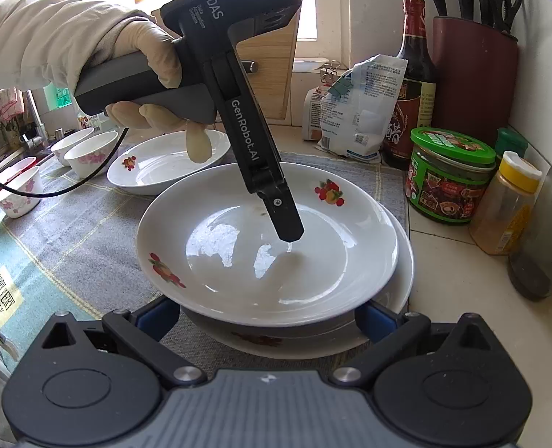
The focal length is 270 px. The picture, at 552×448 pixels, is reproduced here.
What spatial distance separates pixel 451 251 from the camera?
0.223 metres

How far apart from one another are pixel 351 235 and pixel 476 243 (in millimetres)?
159

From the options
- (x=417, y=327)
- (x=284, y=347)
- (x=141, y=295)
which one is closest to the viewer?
(x=417, y=327)

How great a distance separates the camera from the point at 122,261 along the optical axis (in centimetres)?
23.1

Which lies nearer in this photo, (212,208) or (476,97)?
(212,208)

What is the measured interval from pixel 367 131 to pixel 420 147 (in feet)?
0.332

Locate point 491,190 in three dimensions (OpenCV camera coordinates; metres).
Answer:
(0.215, -0.036, 0.205)

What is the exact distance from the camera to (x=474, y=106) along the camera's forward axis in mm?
257

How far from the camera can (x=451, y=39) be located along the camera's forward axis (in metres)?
0.228

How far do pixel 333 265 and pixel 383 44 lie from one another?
0.389 metres

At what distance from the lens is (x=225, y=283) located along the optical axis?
0.154 metres

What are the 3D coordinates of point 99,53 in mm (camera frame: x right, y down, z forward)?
(-135, -135, 146)

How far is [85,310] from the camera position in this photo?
0.606ft

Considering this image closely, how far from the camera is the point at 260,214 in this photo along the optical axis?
0.205 meters

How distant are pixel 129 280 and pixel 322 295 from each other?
6.67 inches

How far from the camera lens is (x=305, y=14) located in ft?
1.439

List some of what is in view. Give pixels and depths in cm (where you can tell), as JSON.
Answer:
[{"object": "green-lidded jar", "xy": [452, 173], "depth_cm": 21.9}, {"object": "top plate", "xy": [263, 245], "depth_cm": 18.1}, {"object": "clipped bag", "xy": [361, 111], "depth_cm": 32.6}, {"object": "knife block", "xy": [474, 75], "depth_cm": 23.4}, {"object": "yellow-capped spice jar", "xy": [507, 209]}, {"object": "dark sauce bottle", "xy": [412, 93], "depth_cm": 27.9}]

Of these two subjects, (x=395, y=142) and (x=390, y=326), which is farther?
(x=395, y=142)
